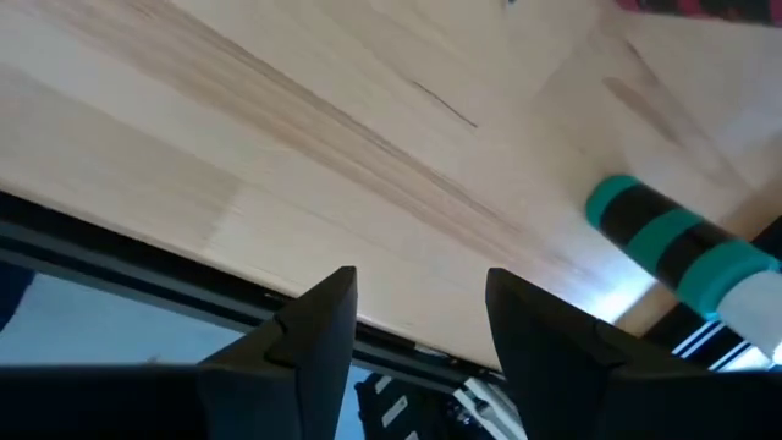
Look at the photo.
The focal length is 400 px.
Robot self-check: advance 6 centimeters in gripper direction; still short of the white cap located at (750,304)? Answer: No.
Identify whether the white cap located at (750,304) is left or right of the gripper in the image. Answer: With respect to the fingers, the white cap located at (750,304) is located on the right.
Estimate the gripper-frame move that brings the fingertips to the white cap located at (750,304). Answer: Using the gripper's own axes, the move from the fingertips to the white cap located at (750,304) is 12.0 centimeters right, 2.4 centimeters down and 2.6 centimeters forward.
